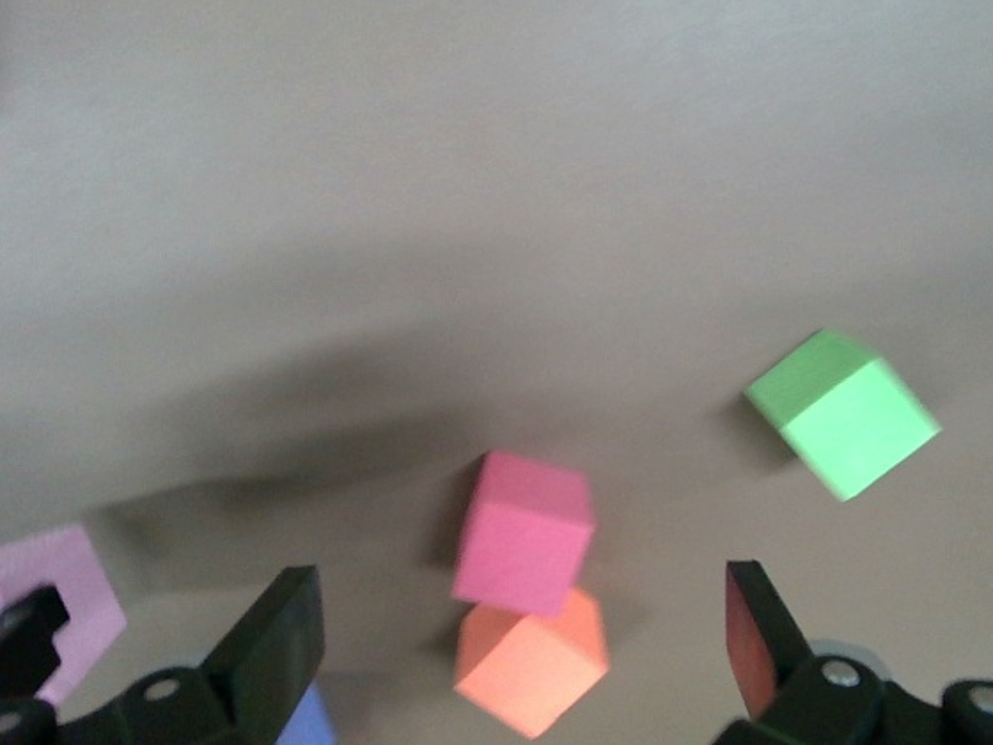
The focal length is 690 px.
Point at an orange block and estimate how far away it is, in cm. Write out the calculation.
Position in the image: (525, 666)
Edge pixels: (457, 679), (605, 654)
Span in pixels = sqrt((605 - 457)**2 + (679 - 654)**2) = 150 px
Actual span ~ 8.4 cm
Distance from the camera = focal length * actual span / span in pixels = 690 * 8.4 / 150 = 38.6 cm
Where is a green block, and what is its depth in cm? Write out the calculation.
Position in the image: (834, 398)
Edge pixels: (792, 353), (892, 465)
Span in pixels = sqrt((892 - 792)**2 + (465 - 353)**2) = 150 px
Actual span ~ 7.9 cm
Distance from the camera = focal length * actual span / span in pixels = 690 * 7.9 / 150 = 36.3 cm
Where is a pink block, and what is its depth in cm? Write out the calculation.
Position in the image: (529, 522)
Edge pixels: (508, 609), (545, 463)
Span in pixels = sqrt((545 - 508)**2 + (609 - 463)**2) = 151 px
Actual span ~ 8.2 cm
Distance from the camera = focal length * actual span / span in pixels = 690 * 8.2 / 151 = 37.5 cm
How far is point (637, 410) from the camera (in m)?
0.405
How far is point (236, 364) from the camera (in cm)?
38.0
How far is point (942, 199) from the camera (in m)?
0.383
